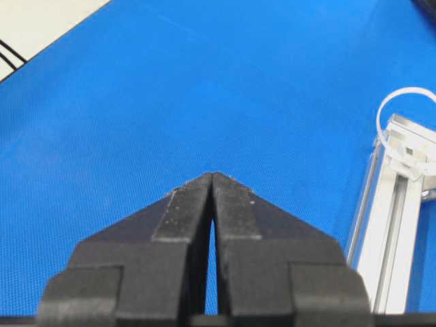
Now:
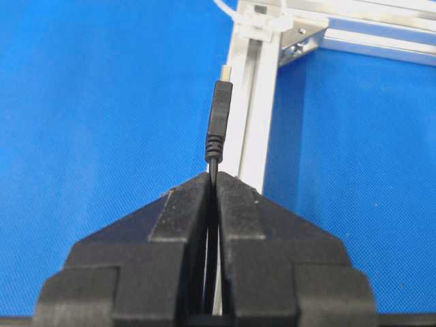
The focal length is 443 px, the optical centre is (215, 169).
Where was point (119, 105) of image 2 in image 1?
[261, 191]
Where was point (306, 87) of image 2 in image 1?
[429, 230]
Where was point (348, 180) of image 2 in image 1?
out of view
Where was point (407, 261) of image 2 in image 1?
out of view
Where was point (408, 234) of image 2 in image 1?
out of view
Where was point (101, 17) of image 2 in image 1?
[256, 111]
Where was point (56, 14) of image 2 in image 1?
[218, 97]
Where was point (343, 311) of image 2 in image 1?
on the gripper
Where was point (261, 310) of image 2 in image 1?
on the gripper
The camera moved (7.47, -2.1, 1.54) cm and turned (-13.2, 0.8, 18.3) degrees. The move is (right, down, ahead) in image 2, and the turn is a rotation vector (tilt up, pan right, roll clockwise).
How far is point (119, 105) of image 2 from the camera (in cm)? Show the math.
Same point in image 1: (261, 191)
Lens distortion: small
Without the rotation = (261, 191) rotated by (13.2, -0.8, -18.3) degrees = (244, 75)
Disparity in x = 244 - 119 = 125 px
Pixels from centre = 244 - 215 = 29 px
Depth = (focal length * move right - pixels from centre * move ahead) / disparity = (443 * 7.47 - 29 * 1.54) / 125 = (3309.21 - 44.66) / 125 = 3264.55 / 125 = 26.1 cm
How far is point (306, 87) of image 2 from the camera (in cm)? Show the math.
Same point in image 1: (429, 230)
Lens distortion: small
Without the rotation = (429, 230) rotated by (13.2, -0.8, -18.3) degrees = (416, 59)
Disparity in x = 416 - 306 = 110 px
Pixels from centre = 416 - 215 = 201 px
Depth = (focal length * move right - pixels from centre * move ahead) / disparity = (443 * 7.47 - 201 * 1.54) / 110 = (3309.21 - 309.54) / 110 = 2999.67 / 110 = 27.3 cm
